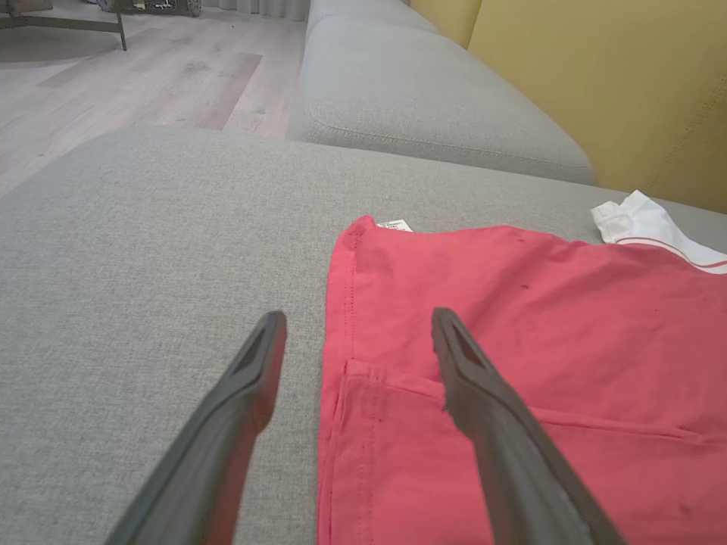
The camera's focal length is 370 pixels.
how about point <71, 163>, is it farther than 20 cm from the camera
yes
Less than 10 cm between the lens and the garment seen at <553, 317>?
no
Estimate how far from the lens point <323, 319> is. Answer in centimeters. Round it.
23
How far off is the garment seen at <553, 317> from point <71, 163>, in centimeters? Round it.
43
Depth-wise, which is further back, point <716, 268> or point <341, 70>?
point <341, 70>
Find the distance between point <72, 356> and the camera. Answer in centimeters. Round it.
18
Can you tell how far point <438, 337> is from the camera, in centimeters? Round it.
10
